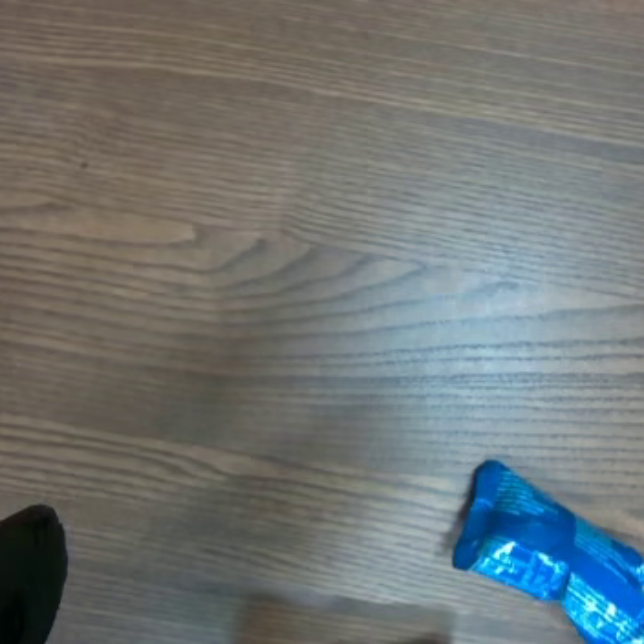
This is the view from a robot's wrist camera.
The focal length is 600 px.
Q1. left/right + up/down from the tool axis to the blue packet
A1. Right by 8.3 centimeters, down by 16.5 centimeters

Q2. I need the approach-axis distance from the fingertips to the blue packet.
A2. 15.8 centimeters

